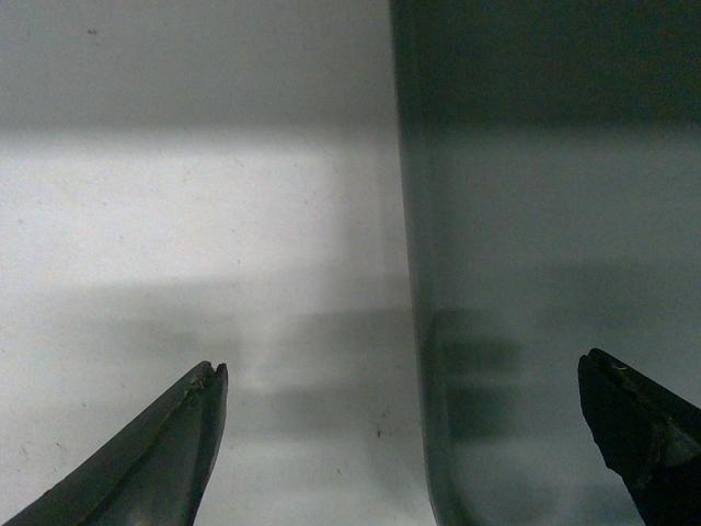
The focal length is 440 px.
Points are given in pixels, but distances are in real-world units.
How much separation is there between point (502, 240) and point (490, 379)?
0.132 ft

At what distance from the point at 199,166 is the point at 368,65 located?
6.0 centimetres

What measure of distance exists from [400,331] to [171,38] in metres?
0.112

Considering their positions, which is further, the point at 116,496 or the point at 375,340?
the point at 375,340

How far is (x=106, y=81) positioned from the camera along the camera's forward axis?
5.14 inches

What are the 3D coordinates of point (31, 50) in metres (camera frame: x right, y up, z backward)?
(-0.098, 0.065, -0.130)

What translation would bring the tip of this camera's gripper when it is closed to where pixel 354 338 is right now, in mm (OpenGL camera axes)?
(-11, 3, -24)

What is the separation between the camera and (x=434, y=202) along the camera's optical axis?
12.9 centimetres

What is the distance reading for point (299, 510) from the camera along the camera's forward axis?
0.118m

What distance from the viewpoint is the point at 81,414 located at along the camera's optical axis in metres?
0.117

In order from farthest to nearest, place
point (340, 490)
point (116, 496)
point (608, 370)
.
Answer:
point (340, 490), point (608, 370), point (116, 496)

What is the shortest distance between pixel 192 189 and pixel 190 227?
12mm

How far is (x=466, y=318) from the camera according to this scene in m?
0.125

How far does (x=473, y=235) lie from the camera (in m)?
0.129

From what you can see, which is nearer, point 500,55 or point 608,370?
point 608,370

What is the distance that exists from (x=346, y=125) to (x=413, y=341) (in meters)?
0.068

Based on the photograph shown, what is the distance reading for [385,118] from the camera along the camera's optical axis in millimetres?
135

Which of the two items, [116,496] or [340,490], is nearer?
[116,496]

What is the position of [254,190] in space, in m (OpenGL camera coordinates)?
(-0.031, 0.023, -0.130)

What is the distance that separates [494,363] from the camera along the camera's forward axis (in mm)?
124

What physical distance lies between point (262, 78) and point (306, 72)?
13 mm

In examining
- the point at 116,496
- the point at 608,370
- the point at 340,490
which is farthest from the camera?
the point at 340,490

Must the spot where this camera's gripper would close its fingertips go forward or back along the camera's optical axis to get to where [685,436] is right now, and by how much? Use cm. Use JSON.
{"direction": "back", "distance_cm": 2.9}

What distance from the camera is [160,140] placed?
0.129 m

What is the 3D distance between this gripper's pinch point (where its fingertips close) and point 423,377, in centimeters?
2.5

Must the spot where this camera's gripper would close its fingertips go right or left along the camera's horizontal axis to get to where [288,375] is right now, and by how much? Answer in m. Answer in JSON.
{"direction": "left", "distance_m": 0.029}

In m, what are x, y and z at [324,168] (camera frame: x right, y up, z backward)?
(-0.011, 0.030, -0.132)
